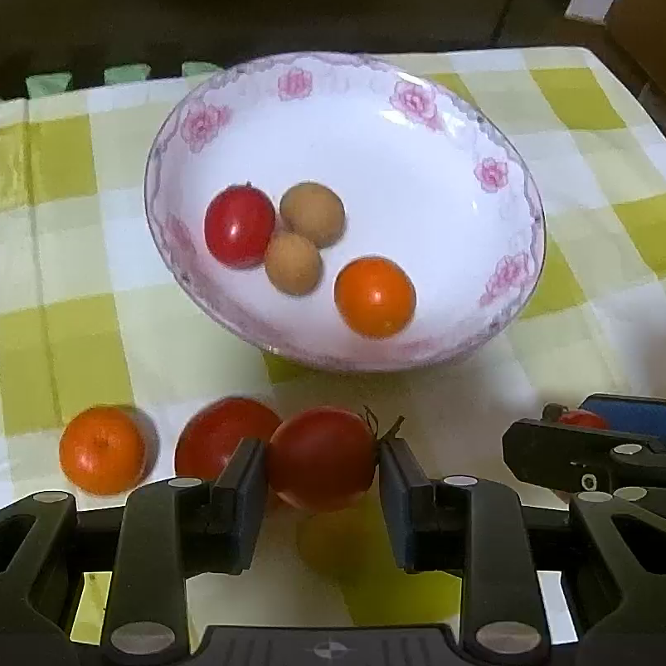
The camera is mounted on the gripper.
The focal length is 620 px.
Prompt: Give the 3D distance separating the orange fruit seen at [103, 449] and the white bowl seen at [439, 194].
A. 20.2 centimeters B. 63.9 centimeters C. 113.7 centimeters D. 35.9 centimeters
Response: A.

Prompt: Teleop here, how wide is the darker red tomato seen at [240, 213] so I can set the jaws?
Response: 2.9 centimeters

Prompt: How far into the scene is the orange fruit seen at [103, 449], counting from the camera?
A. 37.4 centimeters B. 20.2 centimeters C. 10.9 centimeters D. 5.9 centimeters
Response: B.

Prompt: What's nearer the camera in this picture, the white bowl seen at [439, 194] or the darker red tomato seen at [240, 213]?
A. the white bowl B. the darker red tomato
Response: B.

